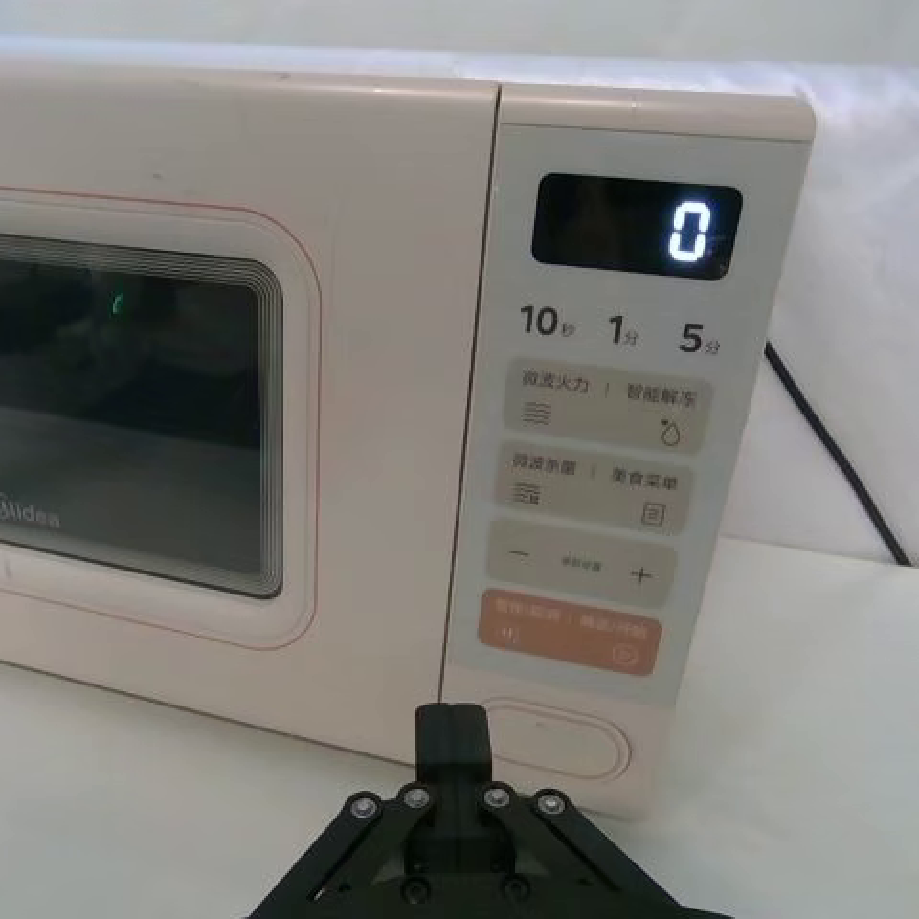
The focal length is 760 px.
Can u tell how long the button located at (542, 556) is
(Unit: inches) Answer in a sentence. The object referred to as the button located at (542, 556) is roughly 2.3 in long.
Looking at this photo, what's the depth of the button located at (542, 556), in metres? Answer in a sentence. The z-distance from the camera to the button located at (542, 556) is 0.245 m.
